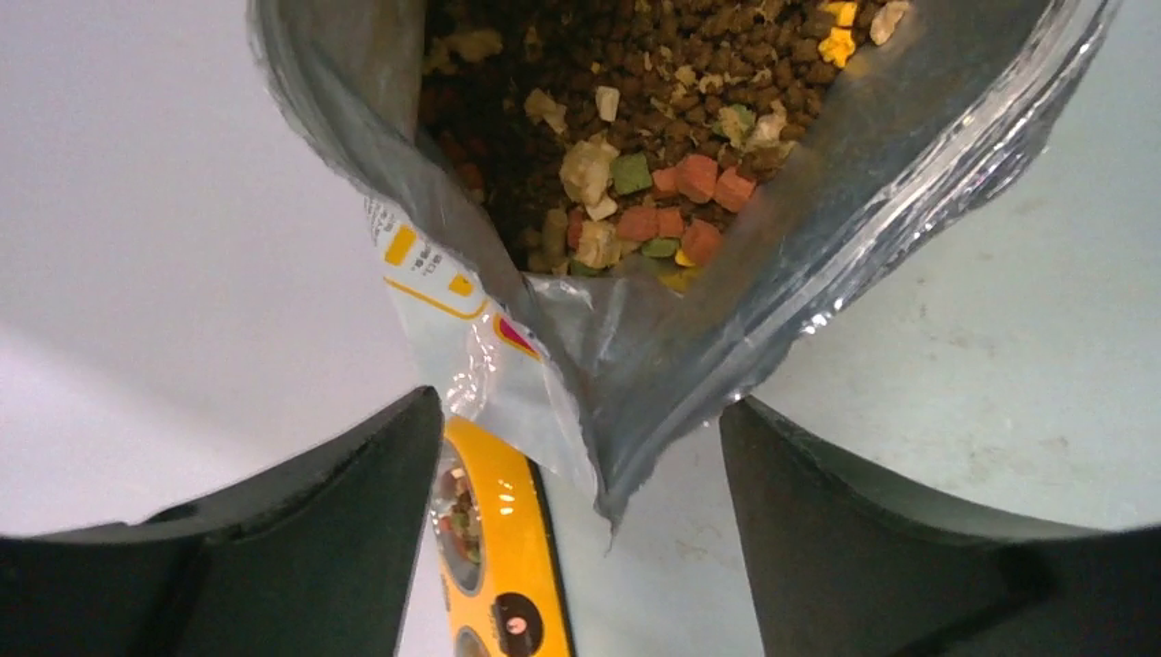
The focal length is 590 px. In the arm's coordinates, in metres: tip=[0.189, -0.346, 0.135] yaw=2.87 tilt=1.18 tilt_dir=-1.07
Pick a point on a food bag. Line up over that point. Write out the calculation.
Food bag: pixel (905, 143)
Where the gripper would land: (657, 385)
Error right in the picture ≈ 0.045 m
Error up in the picture ≈ 0.062 m
Picture right, in the arm's axes = (cos(yaw), sin(yaw)) = (cos(2.87), sin(2.87)) = (-0.963, 0.268)
Picture up, in the arm's axes = (-sin(yaw), cos(yaw)) = (-0.268, -0.963)
Move = error right × picture right + error up × picture up = 0.045 × (-0.963, 0.268) + 0.062 × (-0.268, -0.963) = (-0.060, -0.048) m
Target = tip + move = (0.189, -0.346) + (-0.060, -0.048) = (0.129, -0.394) m
Distance to move = √((-0.060)² + (-0.048)²) = 0.077 m
Lined up already (within 0.02 m)? 0.077 ≥ 0.02, so no
